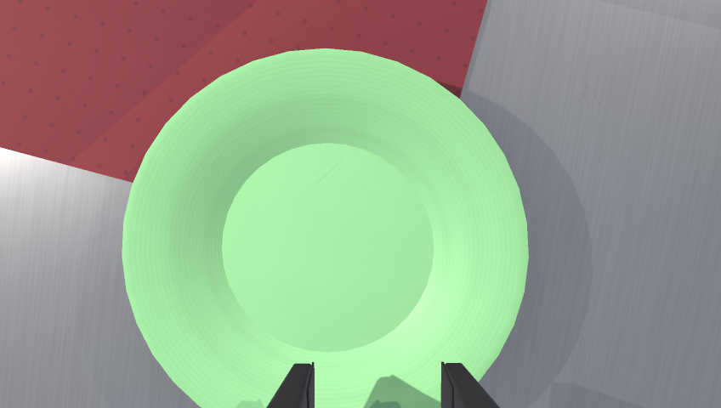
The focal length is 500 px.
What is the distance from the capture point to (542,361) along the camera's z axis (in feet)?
0.685

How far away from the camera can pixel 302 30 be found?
0.195m

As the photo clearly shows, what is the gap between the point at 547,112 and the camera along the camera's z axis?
20.0cm

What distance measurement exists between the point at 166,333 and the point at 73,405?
0.062m

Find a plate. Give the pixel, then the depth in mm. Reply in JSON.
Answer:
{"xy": [324, 235], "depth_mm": 198}

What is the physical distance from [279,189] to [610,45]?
142 millimetres

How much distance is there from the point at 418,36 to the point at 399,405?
143mm

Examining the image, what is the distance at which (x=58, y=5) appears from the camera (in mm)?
194

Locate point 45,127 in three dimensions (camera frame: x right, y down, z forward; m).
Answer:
(-0.124, -0.030, 0.198)

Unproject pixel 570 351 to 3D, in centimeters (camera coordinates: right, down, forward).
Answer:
(8.8, 6.1, 20.9)

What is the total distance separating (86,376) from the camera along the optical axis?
0.684 ft

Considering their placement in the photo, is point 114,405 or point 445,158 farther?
point 114,405

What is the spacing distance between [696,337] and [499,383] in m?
0.084

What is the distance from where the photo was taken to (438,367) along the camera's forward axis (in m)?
0.193

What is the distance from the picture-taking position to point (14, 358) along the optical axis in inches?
8.18

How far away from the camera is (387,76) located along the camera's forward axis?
0.180 meters
